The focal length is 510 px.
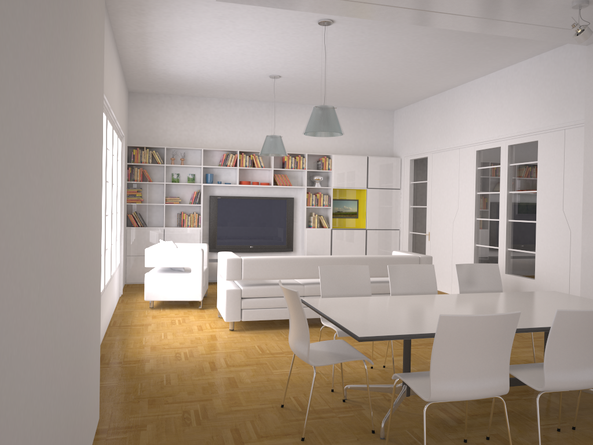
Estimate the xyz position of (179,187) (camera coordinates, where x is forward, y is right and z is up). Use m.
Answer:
(9.67, -2.21, 0.46)

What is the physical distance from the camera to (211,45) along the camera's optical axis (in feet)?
21.7

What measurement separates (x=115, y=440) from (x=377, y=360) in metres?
2.55

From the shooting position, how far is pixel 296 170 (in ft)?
32.7

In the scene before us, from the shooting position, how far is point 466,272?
4.92 metres

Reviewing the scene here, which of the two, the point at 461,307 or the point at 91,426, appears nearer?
the point at 91,426

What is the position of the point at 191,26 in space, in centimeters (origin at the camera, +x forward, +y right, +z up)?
(594, -122, 214)

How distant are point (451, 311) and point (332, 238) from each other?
654 cm

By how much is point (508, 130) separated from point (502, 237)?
154 centimetres

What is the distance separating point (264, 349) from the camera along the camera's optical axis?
518 cm

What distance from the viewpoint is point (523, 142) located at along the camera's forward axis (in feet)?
23.1

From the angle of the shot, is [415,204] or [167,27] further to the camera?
[415,204]

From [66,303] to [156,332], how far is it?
3835 mm

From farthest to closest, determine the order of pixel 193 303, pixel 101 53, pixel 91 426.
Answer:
1. pixel 193 303
2. pixel 101 53
3. pixel 91 426

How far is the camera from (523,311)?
3.71 metres

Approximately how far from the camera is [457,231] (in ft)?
28.0

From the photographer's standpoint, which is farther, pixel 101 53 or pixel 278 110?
pixel 278 110

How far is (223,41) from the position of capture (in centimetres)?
645

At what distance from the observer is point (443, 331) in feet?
8.49

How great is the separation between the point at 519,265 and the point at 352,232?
12.2ft

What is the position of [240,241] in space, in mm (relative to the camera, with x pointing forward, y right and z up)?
(9908, -1090, -571)

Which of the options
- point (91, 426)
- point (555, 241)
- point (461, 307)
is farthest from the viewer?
point (555, 241)

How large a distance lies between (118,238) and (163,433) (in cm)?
506
